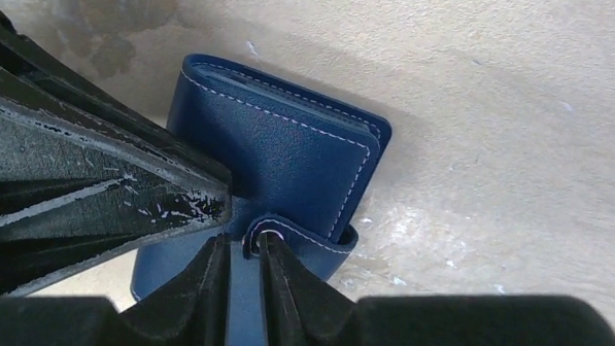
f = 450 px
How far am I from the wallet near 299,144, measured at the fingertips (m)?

About 0.040 metres

